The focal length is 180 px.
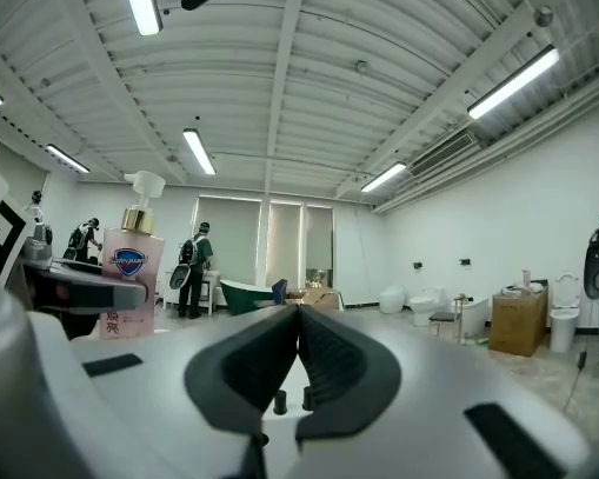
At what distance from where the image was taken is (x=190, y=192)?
3.93 meters

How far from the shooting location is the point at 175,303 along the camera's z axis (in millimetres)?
3371

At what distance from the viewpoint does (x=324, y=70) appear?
52.39 inches

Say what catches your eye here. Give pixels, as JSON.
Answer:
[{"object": "bottle", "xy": [128, 245]}]

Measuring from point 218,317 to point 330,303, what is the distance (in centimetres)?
210.6

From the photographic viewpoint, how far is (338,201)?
15.552 feet

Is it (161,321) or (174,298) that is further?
(174,298)

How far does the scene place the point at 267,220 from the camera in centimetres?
431.8

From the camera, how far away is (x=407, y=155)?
2.69 metres

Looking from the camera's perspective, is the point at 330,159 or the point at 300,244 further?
the point at 300,244

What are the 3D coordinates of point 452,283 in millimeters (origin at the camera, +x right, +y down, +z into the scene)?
(2871, 894, 2772)

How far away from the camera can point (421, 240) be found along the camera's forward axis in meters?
3.57

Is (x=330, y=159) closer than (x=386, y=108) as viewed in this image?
No

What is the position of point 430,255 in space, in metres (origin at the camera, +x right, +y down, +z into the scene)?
(2.775, 0.408, 3.347)

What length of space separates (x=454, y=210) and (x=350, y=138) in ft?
7.96

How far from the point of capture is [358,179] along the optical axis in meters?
3.05

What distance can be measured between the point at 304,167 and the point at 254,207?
65.17 inches

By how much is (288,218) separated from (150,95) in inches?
145.54
